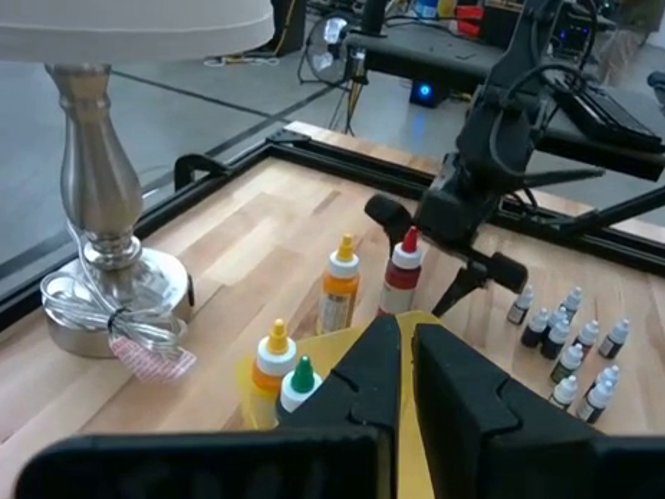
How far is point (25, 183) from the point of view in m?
2.33

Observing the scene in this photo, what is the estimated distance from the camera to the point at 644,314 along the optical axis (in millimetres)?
563

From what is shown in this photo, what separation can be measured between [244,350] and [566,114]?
94.3 cm

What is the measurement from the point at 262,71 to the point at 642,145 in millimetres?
3761

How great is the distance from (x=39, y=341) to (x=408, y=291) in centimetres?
34.3

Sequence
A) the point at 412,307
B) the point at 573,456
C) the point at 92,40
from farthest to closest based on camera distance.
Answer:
the point at 412,307 → the point at 92,40 → the point at 573,456

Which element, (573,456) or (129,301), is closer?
(573,456)

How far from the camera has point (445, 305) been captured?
0.48 meters

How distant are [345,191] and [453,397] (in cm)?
67.5

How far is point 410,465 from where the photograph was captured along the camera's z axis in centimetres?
36.7

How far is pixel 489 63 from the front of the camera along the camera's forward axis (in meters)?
0.98

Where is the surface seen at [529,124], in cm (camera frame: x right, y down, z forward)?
(18.3, -11.6, 42.0)

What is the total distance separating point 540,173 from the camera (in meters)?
0.42

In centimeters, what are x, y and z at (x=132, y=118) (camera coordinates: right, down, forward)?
(-124.5, -81.9, 302.4)

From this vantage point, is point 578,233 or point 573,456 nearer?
point 573,456

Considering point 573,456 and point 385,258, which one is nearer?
point 573,456

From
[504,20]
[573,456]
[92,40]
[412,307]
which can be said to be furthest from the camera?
[504,20]

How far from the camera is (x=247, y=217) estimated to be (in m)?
0.64

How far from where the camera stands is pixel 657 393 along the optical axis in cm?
45.5

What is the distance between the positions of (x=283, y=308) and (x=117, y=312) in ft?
0.55

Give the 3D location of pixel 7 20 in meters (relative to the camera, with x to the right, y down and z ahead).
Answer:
(-0.139, -0.098, 0.211)

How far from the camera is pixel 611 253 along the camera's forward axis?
0.65 metres

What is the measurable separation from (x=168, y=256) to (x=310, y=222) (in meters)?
0.21
